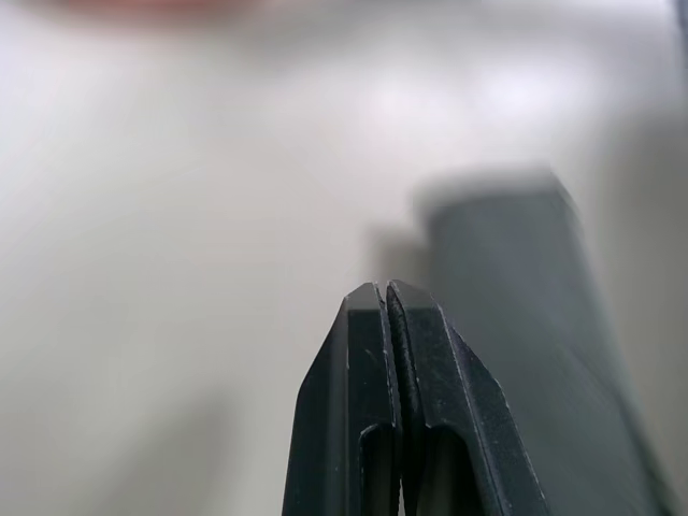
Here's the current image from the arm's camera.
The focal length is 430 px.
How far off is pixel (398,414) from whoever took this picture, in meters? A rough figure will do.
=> Roughly 0.06 m.
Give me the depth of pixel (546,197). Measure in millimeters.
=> Roughly 199 mm.
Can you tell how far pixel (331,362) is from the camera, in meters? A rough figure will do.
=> Roughly 0.07 m.
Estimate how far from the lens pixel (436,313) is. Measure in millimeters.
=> Roughly 74 mm.
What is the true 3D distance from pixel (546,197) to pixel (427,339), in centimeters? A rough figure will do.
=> Roughly 16 cm.
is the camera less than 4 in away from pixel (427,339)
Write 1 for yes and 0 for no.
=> 1
